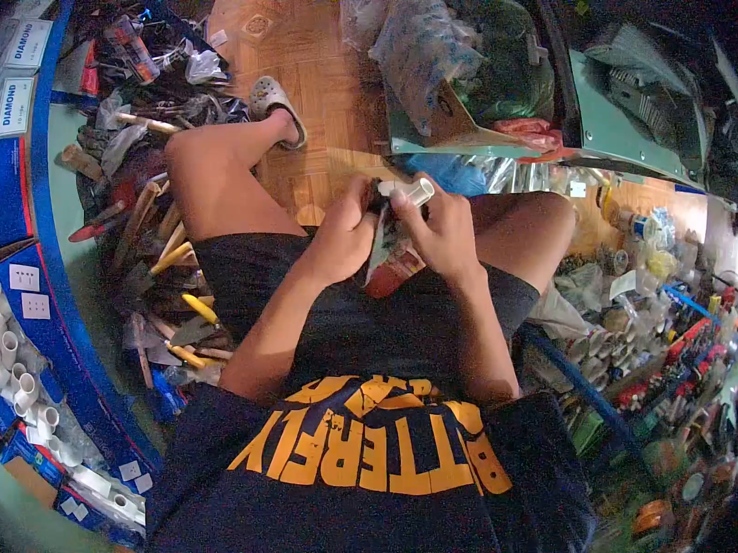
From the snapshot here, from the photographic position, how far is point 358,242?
284 millimetres

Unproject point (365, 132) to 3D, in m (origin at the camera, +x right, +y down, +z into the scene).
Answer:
(-0.005, -0.452, 0.811)

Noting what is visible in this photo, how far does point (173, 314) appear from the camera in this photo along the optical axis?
27.04 inches

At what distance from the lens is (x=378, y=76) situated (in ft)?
2.451

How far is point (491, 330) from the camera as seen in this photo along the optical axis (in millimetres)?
341

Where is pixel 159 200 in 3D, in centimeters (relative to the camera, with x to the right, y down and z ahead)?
(-56.0, -20.8, 59.4)

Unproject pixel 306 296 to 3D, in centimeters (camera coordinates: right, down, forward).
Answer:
(-6.6, 2.1, 30.0)

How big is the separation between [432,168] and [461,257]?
0.597m

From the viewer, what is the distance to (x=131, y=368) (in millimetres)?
594

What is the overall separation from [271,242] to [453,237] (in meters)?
0.239

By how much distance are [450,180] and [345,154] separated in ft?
1.100

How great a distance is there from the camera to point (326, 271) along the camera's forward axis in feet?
0.932

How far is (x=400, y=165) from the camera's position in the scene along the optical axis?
2.683ft

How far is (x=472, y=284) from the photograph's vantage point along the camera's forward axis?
1.023ft

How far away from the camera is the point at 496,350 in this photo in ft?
1.149
